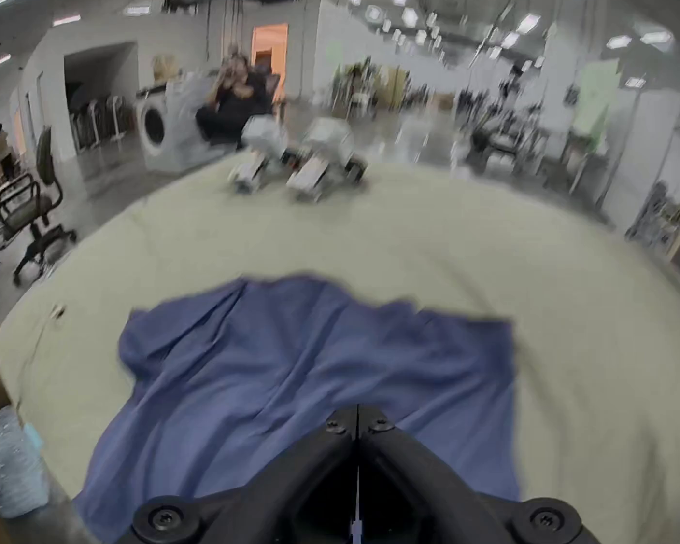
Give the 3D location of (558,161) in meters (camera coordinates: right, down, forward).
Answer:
(3.633, -1.948, 3.399)

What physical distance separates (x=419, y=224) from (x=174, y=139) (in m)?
2.164

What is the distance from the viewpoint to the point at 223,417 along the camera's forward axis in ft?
0.721

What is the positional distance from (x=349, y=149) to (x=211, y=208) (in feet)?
1.168

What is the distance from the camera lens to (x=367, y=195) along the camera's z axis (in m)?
0.650

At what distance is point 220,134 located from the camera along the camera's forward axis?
4.464 ft

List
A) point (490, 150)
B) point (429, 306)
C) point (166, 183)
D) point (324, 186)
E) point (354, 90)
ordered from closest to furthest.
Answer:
point (429, 306) → point (324, 186) → point (166, 183) → point (490, 150) → point (354, 90)

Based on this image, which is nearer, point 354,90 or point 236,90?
point 236,90

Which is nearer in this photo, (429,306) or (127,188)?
(429,306)

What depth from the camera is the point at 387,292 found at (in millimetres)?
379

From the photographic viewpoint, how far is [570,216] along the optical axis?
74.0 centimetres

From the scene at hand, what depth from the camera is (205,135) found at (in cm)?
136.6

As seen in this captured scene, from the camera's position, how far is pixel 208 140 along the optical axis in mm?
1418

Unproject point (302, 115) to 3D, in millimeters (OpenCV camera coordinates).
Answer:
(-761, -3057, 4791)

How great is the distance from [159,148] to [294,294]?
2.403 meters

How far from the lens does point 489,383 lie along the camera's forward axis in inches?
10.29

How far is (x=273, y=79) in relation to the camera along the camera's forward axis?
1821 millimetres

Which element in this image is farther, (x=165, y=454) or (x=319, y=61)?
(x=319, y=61)

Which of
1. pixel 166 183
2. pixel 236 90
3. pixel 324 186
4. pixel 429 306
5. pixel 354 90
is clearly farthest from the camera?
pixel 354 90

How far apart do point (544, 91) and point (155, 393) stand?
611.5 centimetres

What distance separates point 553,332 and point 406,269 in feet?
0.846

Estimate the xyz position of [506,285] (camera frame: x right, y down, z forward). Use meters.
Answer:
(0.280, 0.020, 0.406)

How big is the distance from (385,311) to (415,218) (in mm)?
293
